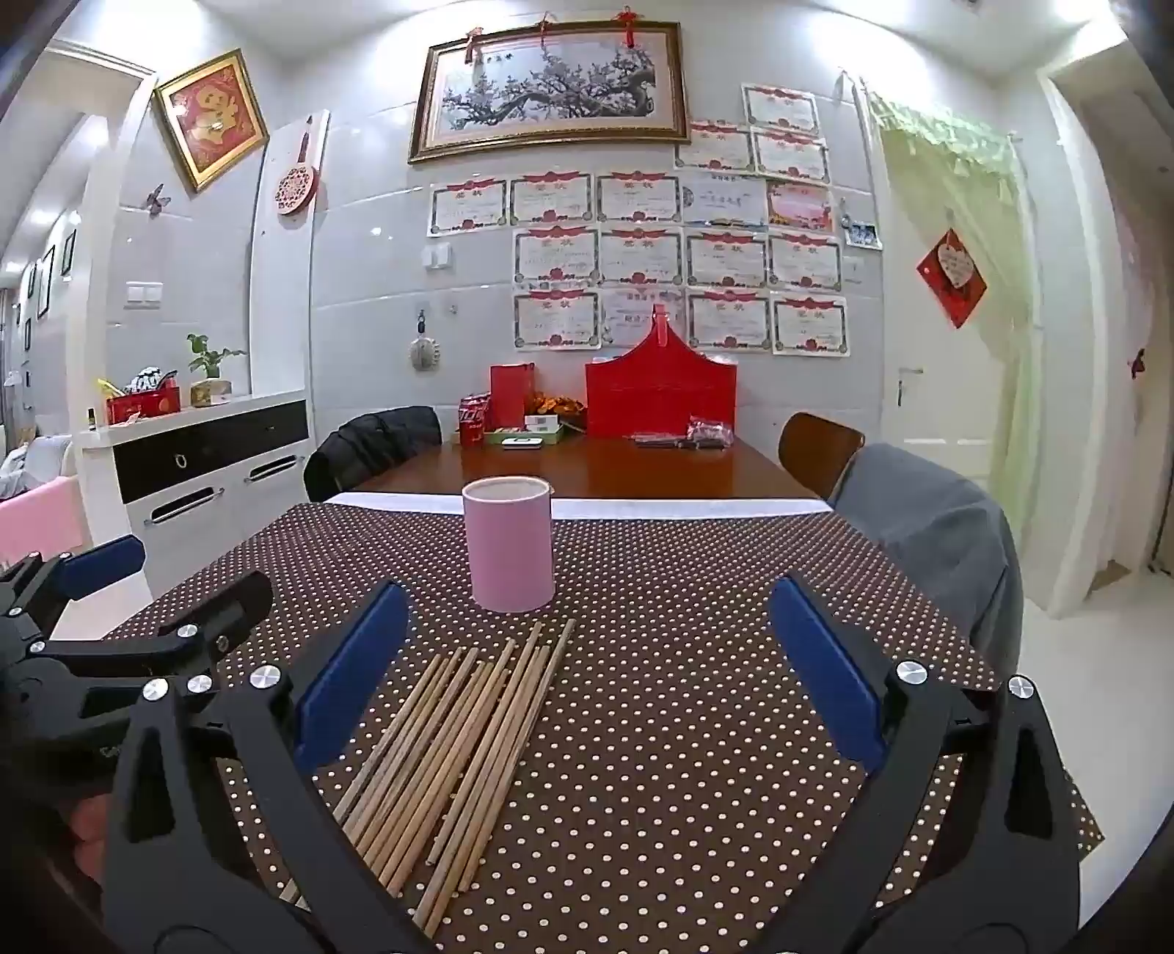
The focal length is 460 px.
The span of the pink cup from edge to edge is 3.0 inches.
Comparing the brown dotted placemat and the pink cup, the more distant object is the pink cup.
